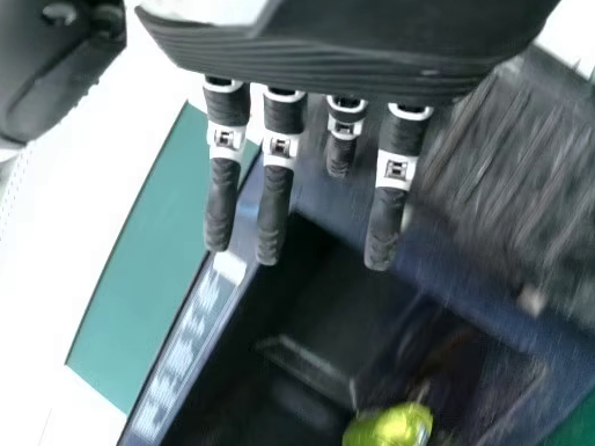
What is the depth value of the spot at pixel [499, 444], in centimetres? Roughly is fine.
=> 24 cm
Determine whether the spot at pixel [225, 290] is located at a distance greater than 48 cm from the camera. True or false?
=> false
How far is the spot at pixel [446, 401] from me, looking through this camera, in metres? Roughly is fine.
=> 0.34 m
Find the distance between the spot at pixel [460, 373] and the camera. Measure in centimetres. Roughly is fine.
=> 35 cm
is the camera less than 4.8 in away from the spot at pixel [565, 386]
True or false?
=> false
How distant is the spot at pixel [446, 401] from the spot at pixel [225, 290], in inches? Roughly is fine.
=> 9 in
